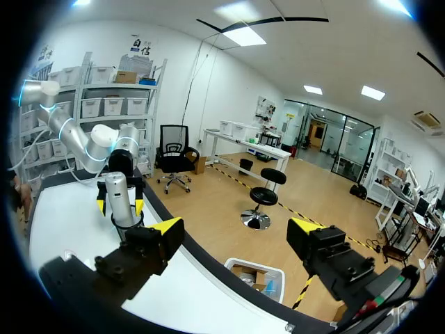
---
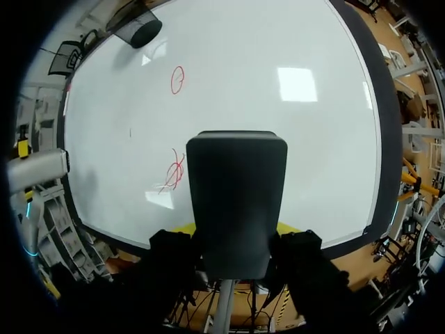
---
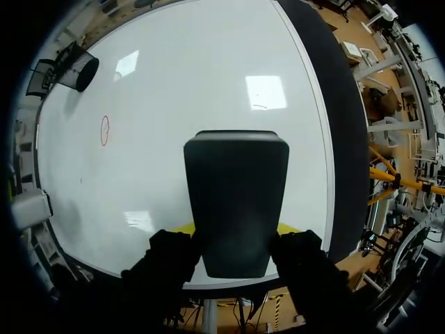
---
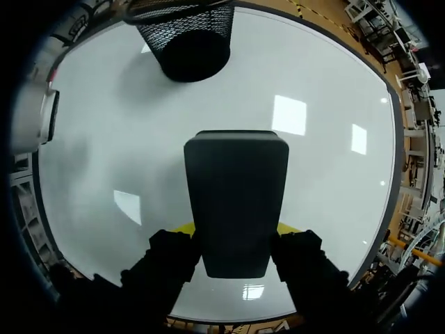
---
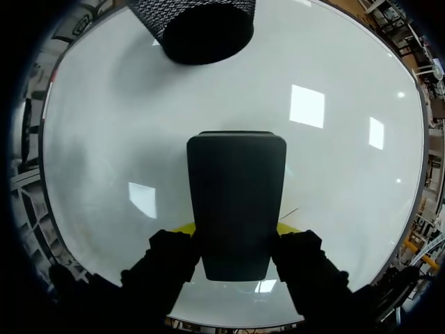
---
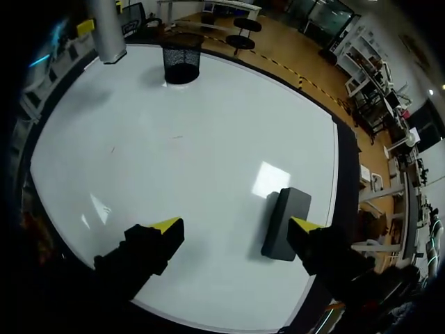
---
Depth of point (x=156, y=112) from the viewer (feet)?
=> 0.8 ft.
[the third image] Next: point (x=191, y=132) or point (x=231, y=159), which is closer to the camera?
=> Point (x=231, y=159).
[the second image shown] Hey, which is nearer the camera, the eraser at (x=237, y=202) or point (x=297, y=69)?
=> The eraser at (x=237, y=202).
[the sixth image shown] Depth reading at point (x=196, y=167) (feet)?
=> 0.7 ft.
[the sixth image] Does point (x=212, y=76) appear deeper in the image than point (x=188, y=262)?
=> Yes.
